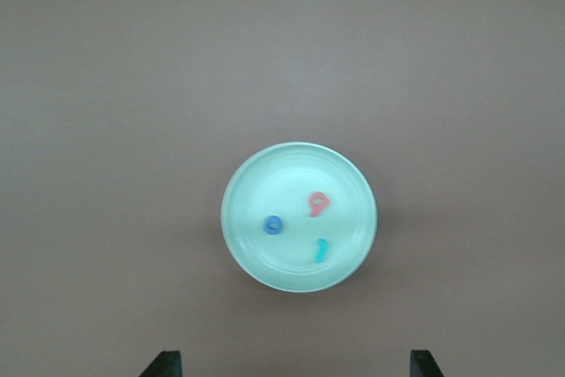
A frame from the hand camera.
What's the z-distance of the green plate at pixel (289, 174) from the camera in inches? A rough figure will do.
20
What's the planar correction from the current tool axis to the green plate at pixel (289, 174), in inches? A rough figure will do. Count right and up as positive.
[-1, 3]
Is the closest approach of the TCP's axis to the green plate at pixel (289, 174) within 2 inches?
no
